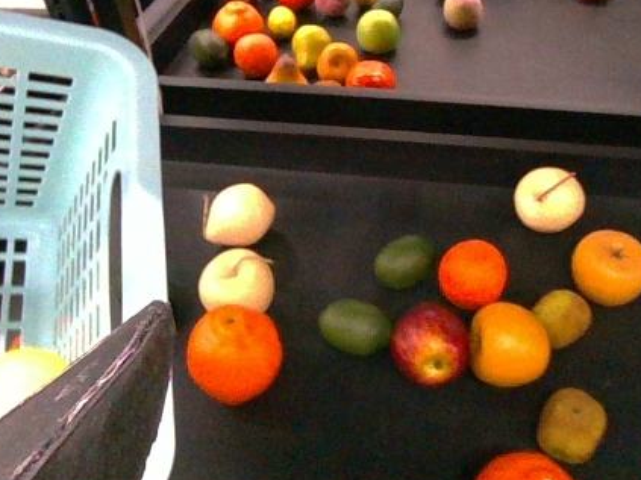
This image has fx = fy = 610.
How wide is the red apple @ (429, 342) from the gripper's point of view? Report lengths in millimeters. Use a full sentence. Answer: The true width of the red apple @ (429, 342) is 80 mm.
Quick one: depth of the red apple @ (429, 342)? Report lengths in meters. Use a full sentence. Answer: In camera coordinates, the red apple @ (429, 342) has a depth of 0.610 m.
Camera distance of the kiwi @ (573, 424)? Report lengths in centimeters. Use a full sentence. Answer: Along the camera's viewing axis, the kiwi @ (573, 424) is 56.3 cm out.
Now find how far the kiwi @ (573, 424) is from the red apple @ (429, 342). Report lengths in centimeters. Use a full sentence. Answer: The segment joining the red apple @ (429, 342) and the kiwi @ (573, 424) has a length of 15.3 cm.
